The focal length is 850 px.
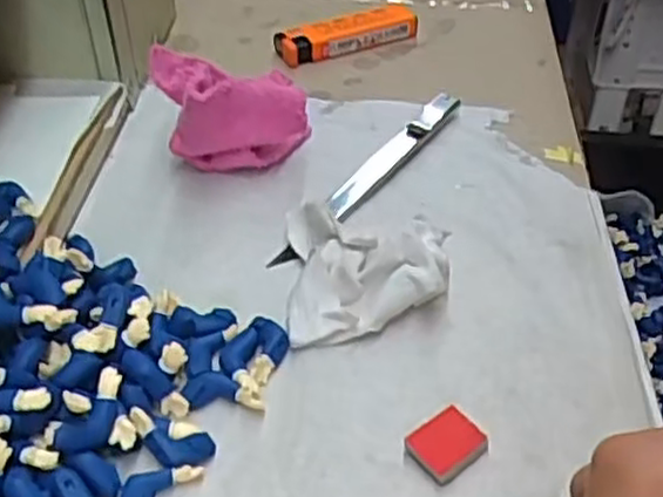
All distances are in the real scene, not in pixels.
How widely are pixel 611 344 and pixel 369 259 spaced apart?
0.09 m

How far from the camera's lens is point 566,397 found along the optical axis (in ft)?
0.93

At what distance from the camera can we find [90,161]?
369 mm

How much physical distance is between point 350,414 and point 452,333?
2.09 inches

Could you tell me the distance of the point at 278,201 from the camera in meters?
0.37

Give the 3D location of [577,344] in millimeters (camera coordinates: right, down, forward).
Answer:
(89, 35, 305)

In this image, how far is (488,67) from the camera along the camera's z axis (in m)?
0.45

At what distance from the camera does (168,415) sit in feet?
0.93

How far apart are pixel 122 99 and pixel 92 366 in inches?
6.86

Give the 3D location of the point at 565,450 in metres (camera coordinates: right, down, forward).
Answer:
(0.074, 0.065, 0.267)

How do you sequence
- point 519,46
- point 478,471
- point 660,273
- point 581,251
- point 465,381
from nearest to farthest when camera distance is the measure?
point 478,471 → point 465,381 → point 581,251 → point 519,46 → point 660,273

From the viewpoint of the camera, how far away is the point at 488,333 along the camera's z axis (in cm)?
31.1

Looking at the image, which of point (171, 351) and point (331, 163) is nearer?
point (171, 351)

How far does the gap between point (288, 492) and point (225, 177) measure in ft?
0.55

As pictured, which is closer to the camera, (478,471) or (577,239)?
(478,471)

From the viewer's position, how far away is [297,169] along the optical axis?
386 mm

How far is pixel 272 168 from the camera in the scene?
0.39 meters

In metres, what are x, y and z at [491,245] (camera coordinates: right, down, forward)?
(0.065, -0.001, 0.347)

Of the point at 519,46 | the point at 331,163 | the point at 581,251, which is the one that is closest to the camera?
the point at 581,251

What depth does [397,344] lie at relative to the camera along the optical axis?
0.31 m

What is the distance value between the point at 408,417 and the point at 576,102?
1325 millimetres

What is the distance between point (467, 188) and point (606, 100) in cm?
125.7
